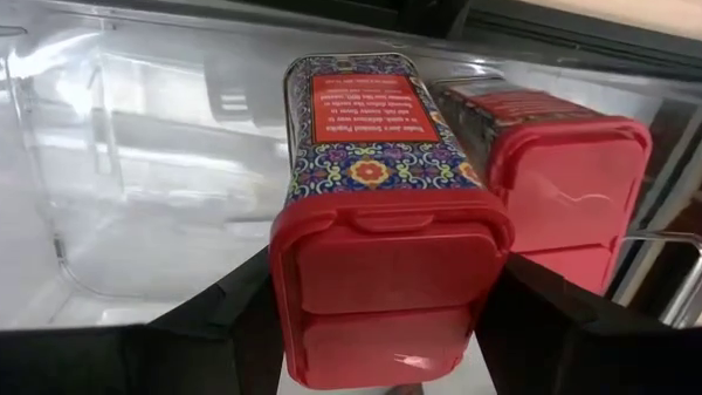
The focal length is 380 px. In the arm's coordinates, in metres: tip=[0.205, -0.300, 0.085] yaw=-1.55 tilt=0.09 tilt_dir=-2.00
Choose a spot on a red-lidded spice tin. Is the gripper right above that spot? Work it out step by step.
Red-lidded spice tin: at (373, 220)
Where the gripper would land: (379, 250)
Offset right in the picture ≈ -0.007 m
Offset up in the picture ≈ 0.027 m
Picture right, in the arm's axes = (cos(yaw), sin(yaw)) = (cos(-1.55), sin(-1.55)) = (0.021, -1.000)
Picture up, in the arm's axes = (-sin(yaw), cos(yaw)) = (1.000, 0.021)
Move = offset right × picture right + offset up × picture up = -0.007 × (0.021, -1.000) + 0.027 × (1.000, 0.021) = (0.027, 0.008) m
New position = tip + move = (0.205, -0.300) + (0.027, 0.008) = (0.232, -0.292) m
Distance to move = √(0.027² + 0.008²) = 0.028 m
Lined up (within 0.02 m)? 0.028 ≥ 0.02, so no
